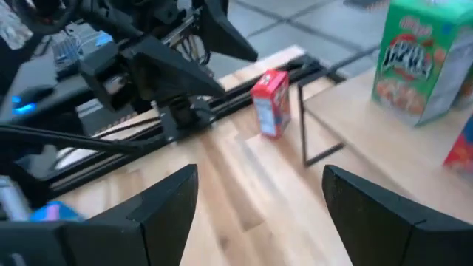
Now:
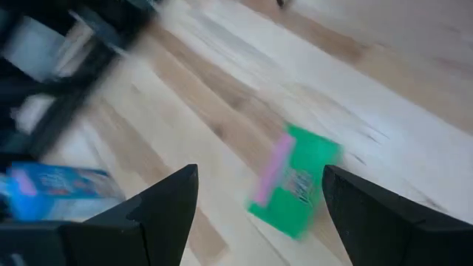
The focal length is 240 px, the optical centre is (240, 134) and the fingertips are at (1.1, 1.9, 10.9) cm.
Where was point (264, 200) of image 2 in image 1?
out of view
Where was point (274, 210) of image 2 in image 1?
out of view
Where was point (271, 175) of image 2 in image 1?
out of view
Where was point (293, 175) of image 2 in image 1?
out of view
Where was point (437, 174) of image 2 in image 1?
out of view
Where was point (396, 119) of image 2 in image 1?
out of view
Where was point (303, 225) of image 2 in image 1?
out of view
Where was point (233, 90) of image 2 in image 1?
[247, 212]
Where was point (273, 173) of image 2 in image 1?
out of view
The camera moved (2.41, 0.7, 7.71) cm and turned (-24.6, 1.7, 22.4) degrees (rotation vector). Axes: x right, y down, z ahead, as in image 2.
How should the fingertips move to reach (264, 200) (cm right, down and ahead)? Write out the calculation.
In image 1: out of view, so can't triangulate
Estimated depth ≈ 17.1 cm
Right of the camera = (x - centre x) · depth / focal length = (264 - 240) · 17.1 / 240 = 1.7 cm
Down from the camera = (y - centre y) · depth / focal length = (200 - 134) · 17.1 / 240 = 4.7 cm
Offset = (right, down, depth) - fingertips = (1.7, 4.7, 17.1) - (1.1, 1.9, 10.9) = (0.6, 2.8, 6.2) cm
Is that point where the fingertips would close? no
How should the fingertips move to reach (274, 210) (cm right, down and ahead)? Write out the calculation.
In image 1: out of view, so can't triangulate
Estimated depth ≈ 16.7 cm
Right of the camera = (x - centre x) · depth / focal length = (274 - 240) · 16.7 / 240 = 2.4 cm
Down from the camera = (y - centre y) · depth / focal length = (210 - 134) · 16.7 / 240 = 5.3 cm
Offset = (right, down, depth) - fingertips = (2.4, 5.3, 16.7) - (1.1, 1.9, 10.9) = (1.3, 3.4, 5.8) cm
Is that point where the fingertips would close? no
